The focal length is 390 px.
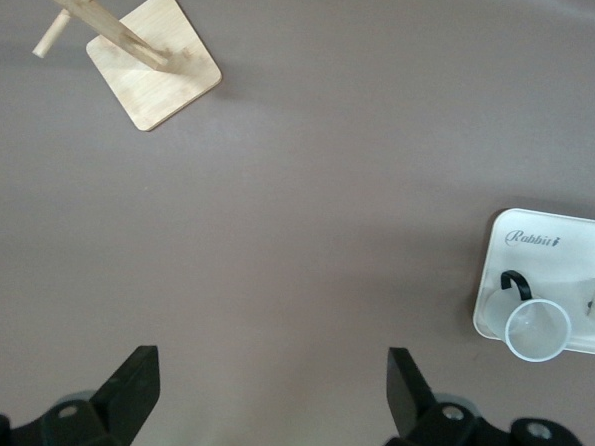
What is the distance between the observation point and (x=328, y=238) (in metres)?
0.638

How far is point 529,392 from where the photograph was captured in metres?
0.665

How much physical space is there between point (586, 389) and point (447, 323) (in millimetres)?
270

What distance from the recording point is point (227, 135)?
2.039ft

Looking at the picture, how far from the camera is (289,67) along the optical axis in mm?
607

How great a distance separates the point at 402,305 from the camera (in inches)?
25.59

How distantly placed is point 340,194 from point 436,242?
0.581ft

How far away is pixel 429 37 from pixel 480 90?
11.5 cm

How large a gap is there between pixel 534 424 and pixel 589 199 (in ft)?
2.211

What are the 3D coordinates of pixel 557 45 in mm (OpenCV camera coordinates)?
(403, -275, 595)

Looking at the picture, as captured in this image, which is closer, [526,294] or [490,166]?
[526,294]

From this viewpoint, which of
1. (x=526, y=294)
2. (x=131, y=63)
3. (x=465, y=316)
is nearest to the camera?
(x=526, y=294)

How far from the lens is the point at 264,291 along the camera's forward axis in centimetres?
65.2

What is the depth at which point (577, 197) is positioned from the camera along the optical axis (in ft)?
2.043

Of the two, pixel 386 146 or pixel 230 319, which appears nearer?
pixel 386 146

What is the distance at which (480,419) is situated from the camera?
0.105 metres

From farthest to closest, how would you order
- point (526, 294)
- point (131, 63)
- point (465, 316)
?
point (465, 316) → point (131, 63) → point (526, 294)

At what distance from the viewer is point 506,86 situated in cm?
60.4

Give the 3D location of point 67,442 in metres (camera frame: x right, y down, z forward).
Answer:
(-0.054, 0.052, 0.090)

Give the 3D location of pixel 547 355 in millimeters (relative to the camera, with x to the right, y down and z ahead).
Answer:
(366, 194, 562)

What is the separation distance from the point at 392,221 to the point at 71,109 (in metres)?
0.551

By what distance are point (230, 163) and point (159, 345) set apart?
0.337 meters

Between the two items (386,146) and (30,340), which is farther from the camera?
(30,340)
